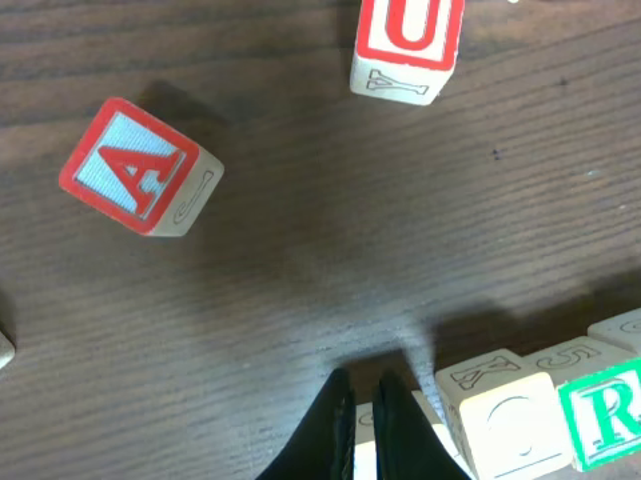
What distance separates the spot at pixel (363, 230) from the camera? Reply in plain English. Somewhere near 6.1 inches.
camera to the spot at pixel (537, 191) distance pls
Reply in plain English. Maybe 6.1 inches.
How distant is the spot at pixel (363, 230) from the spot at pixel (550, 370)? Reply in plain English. Around 3.1 inches, point to point.
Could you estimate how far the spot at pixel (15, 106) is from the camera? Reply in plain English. Maybe 6.1 inches.
